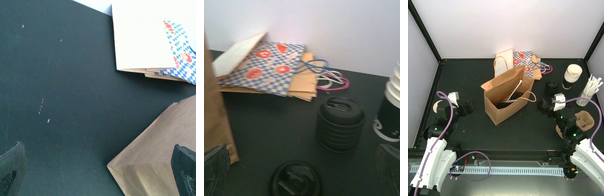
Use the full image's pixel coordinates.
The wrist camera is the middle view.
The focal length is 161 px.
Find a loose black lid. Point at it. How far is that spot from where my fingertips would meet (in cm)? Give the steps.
Where the fingertips would meet: at (303, 154), depth ≈ 9.6 cm
Loose black lid: at (295, 179), depth ≈ 24.6 cm
Ahead = object depth − fingertip depth = 24.6 − 9.6 = 15.0 cm
Right of the fingertips ≈ -0.7 cm
Down from the fingertips ≈ 9.1 cm
Straight-line distance = √(ahead² + right² + down²) = √(15.0² + (-0.7)² + 9.1²) = 17.6 cm
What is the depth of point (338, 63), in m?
0.58
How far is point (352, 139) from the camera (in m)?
0.28
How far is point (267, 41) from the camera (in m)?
0.58
